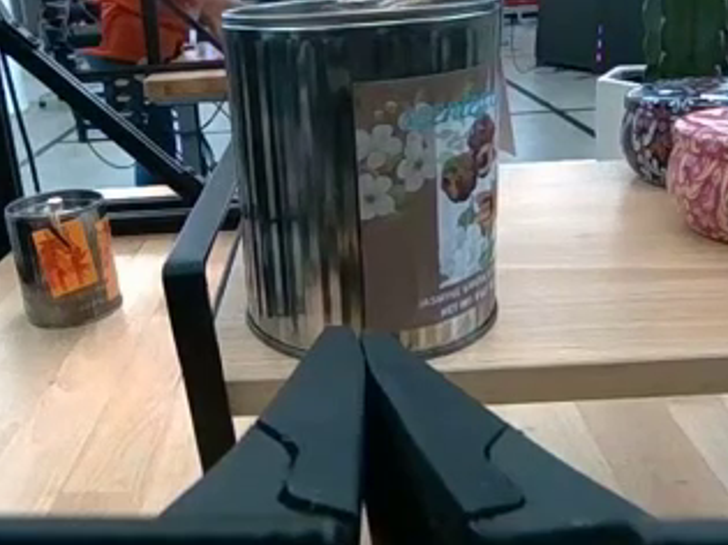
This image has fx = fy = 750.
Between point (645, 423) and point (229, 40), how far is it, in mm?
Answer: roughly 343 millimetres
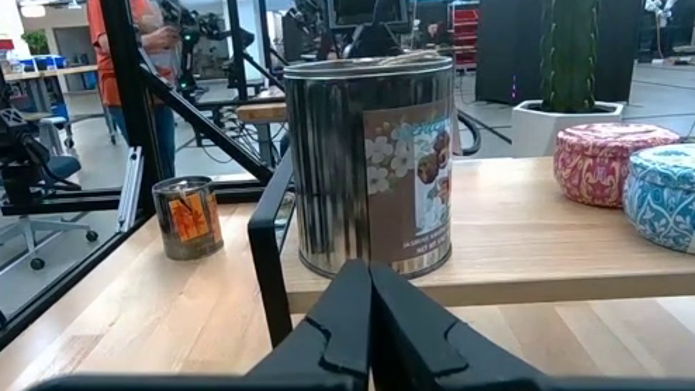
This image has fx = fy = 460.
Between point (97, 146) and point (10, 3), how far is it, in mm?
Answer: roughly 1390 millimetres
